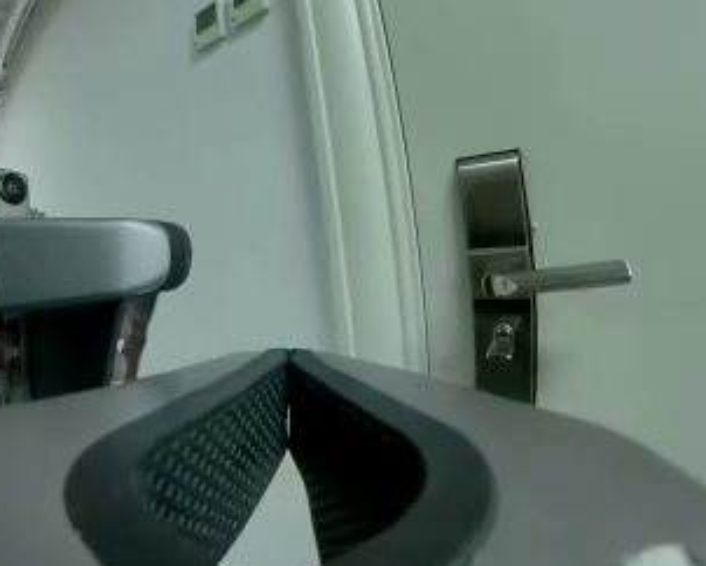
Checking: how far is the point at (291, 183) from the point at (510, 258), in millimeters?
approximately 316 millimeters
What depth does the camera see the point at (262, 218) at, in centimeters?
approximately 54.6 centimeters
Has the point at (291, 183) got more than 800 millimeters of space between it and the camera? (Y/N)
N
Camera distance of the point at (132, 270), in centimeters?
approximately 10.3 centimeters
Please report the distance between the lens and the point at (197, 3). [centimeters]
approximately 51.1 centimeters
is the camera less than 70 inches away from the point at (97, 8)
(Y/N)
Y
